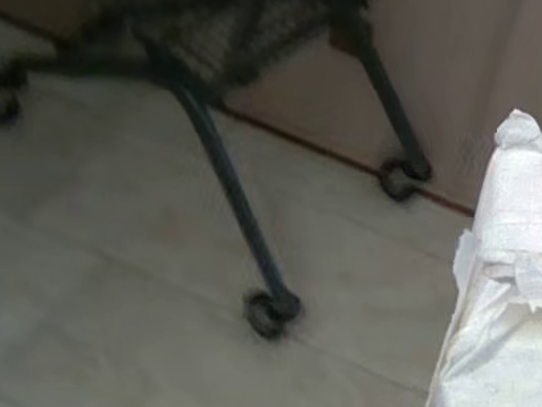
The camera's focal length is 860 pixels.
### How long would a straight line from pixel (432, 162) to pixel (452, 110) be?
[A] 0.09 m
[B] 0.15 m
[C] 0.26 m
B

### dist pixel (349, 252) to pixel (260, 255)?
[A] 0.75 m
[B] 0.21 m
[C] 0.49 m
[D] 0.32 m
D

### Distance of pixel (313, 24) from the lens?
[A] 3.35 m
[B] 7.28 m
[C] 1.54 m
C

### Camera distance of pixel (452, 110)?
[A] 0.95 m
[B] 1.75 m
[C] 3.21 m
B

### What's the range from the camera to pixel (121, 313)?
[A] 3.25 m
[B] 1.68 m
B

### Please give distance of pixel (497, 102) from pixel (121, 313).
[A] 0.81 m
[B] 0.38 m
A

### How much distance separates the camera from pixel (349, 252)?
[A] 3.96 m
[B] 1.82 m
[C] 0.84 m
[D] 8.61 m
B

